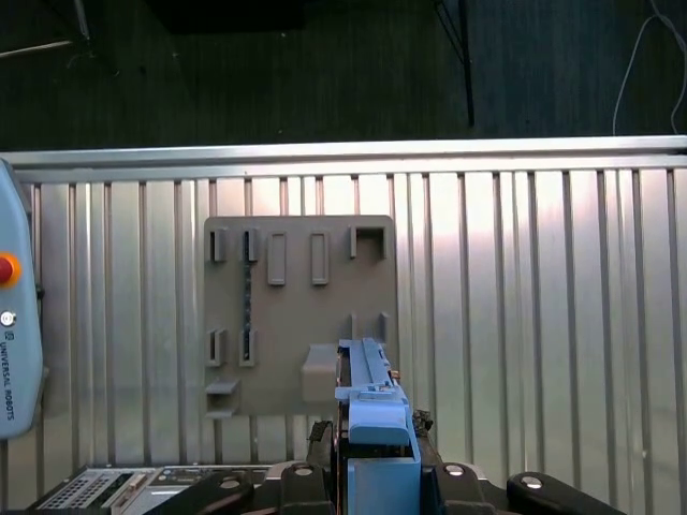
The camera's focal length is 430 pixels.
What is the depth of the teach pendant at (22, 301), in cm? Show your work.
Actual size ≈ 25.3 cm
Opposite edges: (22, 190), (22, 433)
Apparent size = 433 − 190 = 243 px
Depth = focal length × actual size / apparent size = 430 × 25.3 / 243 = 44.8 cm
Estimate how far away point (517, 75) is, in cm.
131.4
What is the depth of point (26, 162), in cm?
46.9
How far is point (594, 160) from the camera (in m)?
0.475
